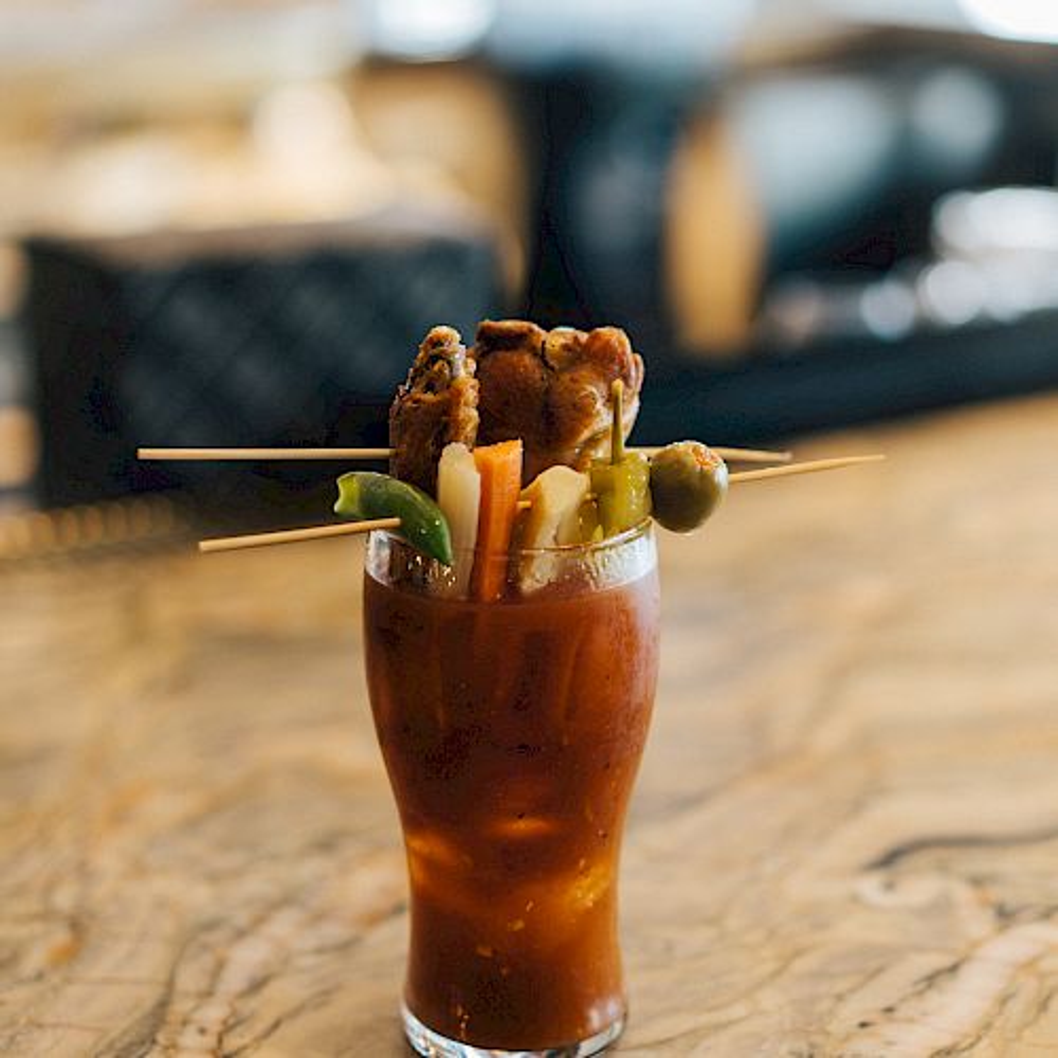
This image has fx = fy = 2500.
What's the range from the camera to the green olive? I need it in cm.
73.6

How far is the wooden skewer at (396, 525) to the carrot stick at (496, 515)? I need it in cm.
2.9

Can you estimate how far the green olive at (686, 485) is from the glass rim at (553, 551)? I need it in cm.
4.5

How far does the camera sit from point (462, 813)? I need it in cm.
75.8

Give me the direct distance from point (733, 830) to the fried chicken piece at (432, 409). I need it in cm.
27.0

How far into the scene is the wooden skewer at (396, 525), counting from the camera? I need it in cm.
71.5

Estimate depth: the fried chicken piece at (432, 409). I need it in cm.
71.5

